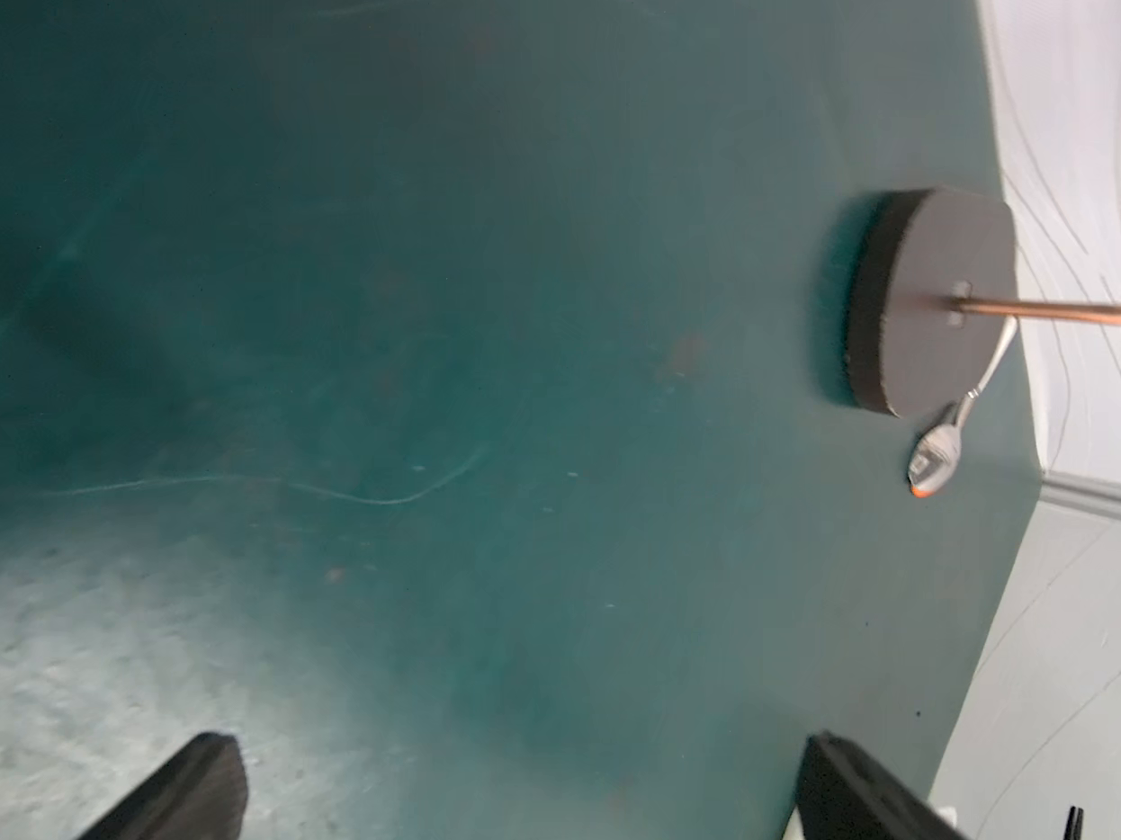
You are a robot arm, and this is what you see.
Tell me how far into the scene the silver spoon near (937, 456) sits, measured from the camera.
43.8 cm

